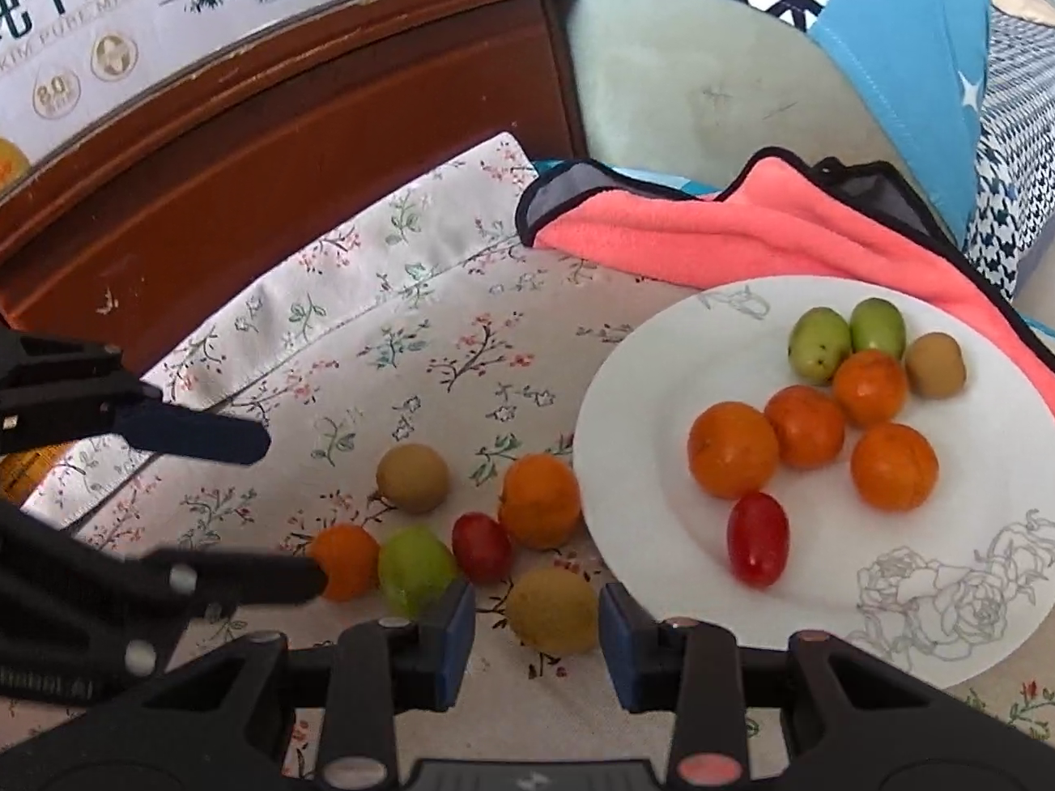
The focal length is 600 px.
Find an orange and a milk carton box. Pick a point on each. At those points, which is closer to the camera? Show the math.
Orange: at (730, 440), depth ≈ 19.1 cm
Milk carton box: at (127, 10), depth ≈ 22.1 cm
Depths: 19.1 < 22.1
Closer to the camera: orange
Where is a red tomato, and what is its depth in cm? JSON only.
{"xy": [757, 521], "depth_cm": 17.9}
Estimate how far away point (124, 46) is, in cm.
23.3
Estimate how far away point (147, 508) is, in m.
0.279
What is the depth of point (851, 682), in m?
0.075
